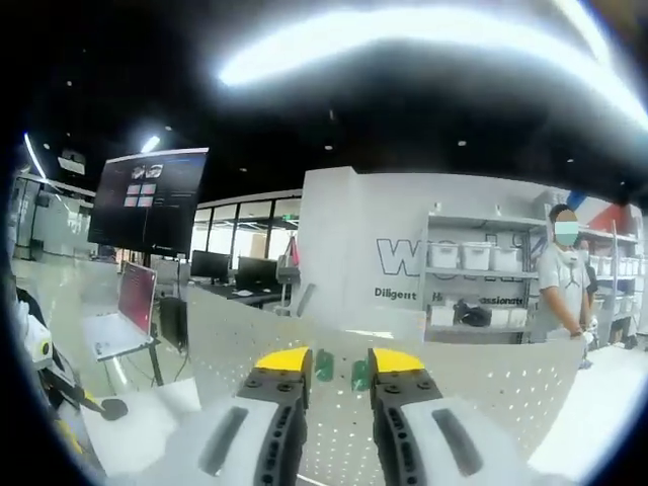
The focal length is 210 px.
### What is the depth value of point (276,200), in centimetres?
~416.0 centimetres

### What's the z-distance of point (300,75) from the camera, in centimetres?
~146.1 centimetres

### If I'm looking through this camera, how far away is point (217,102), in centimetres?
~168.5 centimetres

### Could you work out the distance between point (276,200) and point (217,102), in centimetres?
~256.2 centimetres

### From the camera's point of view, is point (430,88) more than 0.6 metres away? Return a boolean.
true

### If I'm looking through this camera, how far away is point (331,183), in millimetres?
~2921 millimetres

